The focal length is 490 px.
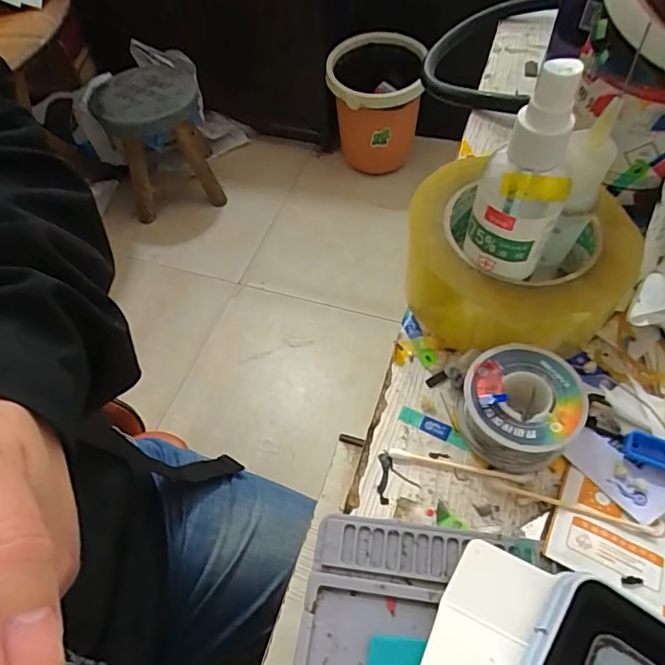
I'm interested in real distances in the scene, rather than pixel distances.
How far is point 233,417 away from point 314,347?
0.247 meters

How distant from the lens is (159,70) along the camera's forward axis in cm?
127.8

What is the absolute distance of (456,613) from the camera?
0.639ft

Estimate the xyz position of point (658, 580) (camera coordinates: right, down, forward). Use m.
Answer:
(0.135, 0.103, 0.203)

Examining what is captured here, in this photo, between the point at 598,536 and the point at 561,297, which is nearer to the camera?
the point at 598,536

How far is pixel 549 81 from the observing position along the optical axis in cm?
18.5

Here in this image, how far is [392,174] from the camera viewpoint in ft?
5.006

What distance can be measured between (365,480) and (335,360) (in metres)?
0.893

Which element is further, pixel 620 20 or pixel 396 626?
pixel 620 20

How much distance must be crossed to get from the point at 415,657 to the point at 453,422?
10.7 centimetres

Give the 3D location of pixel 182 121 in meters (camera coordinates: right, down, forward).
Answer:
(-0.371, -0.522, 1.212)

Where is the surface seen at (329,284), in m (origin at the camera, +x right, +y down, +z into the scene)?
(-0.009, -0.133, 1.357)

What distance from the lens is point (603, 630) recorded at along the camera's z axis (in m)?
0.179

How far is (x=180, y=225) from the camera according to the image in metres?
1.428

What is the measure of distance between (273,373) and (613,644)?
981 millimetres

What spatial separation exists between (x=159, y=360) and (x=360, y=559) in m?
1.004

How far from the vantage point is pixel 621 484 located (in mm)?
228

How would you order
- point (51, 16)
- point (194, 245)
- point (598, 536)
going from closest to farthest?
point (598, 536) → point (51, 16) → point (194, 245)

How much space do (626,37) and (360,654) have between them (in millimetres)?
321

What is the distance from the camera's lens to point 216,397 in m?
1.091

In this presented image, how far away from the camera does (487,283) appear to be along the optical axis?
0.251 meters

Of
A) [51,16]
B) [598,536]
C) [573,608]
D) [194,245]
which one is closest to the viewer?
[573,608]

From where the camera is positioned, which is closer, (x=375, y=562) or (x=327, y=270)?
(x=375, y=562)
